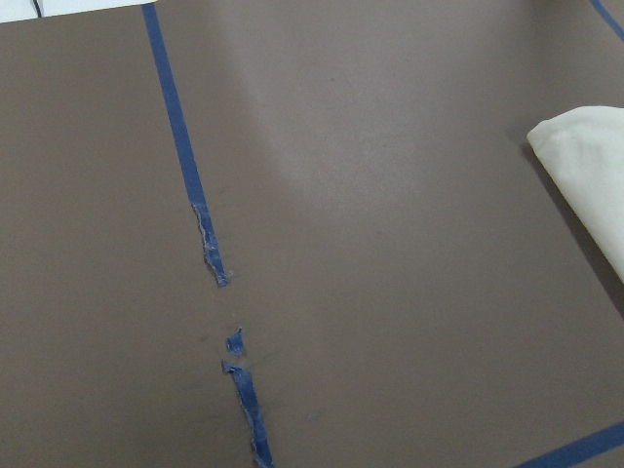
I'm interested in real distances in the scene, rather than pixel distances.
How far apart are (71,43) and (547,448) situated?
41.8 cm

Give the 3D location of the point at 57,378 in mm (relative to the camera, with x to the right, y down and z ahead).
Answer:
(-134, 75, 238)

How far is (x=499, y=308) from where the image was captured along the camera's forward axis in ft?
0.904

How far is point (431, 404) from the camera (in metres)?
0.247

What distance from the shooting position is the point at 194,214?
0.947 ft

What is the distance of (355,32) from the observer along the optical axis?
1.237 ft

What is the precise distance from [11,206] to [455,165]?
0.294 meters

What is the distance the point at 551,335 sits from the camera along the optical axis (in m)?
0.270

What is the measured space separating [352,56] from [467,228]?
169mm

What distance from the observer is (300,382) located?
247mm

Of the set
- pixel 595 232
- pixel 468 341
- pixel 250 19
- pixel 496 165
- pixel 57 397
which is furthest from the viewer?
pixel 250 19

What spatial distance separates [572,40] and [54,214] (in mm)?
436

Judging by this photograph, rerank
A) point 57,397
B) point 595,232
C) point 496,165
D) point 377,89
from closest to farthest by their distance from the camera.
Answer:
point 57,397 → point 595,232 → point 496,165 → point 377,89

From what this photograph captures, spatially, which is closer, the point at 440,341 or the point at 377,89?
the point at 440,341

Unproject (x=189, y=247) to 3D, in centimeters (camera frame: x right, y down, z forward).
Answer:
(-7.5, 0.6, 27.8)

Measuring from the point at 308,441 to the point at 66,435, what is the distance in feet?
0.399

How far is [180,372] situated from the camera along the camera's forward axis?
0.245 m

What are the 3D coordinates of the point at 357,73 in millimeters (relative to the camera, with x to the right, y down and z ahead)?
(35, -128, 356)

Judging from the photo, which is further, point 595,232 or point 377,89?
point 377,89

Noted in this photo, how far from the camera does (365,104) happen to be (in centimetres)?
34.2

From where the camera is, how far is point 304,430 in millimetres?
236

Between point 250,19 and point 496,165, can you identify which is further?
point 250,19

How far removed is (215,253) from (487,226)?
6.98 inches
